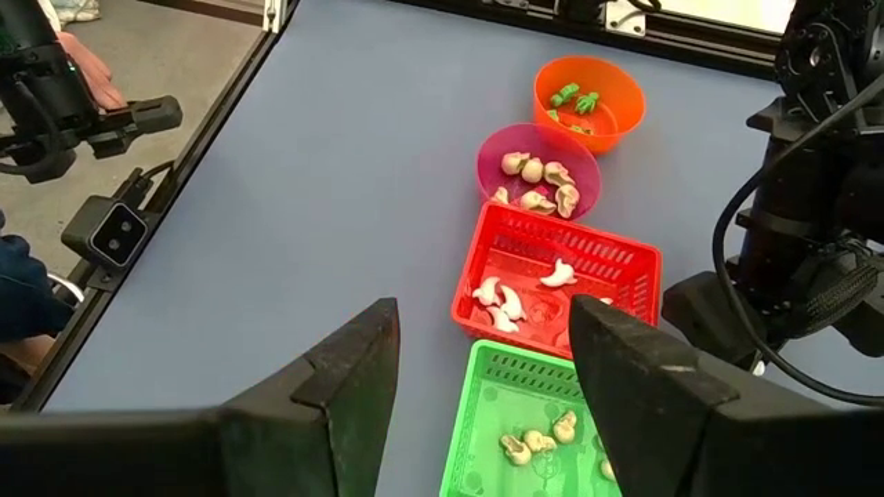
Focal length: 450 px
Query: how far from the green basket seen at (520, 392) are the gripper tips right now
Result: 27.1 cm
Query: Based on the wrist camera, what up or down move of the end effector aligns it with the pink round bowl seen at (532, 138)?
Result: Up by 0.3 cm
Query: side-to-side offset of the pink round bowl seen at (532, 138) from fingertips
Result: Right by 7.9 cm
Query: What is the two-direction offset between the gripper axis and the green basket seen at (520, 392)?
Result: Right by 5.1 cm and down by 17.6 cm
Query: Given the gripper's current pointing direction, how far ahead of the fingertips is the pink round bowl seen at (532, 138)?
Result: 36.5 cm
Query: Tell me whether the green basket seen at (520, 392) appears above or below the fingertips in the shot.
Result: Below
